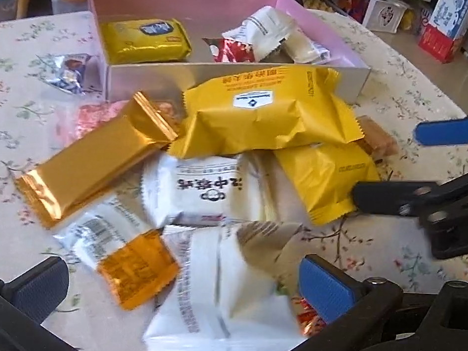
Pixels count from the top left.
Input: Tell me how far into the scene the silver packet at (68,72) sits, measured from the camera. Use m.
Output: About 0.295 meters
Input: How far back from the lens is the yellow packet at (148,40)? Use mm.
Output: About 325 millimeters
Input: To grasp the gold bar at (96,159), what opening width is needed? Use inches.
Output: About 1.4 inches
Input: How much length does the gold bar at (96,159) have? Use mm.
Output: About 102 millimeters
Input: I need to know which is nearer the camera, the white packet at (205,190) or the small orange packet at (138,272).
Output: The small orange packet
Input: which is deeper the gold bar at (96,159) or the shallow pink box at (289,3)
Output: The shallow pink box
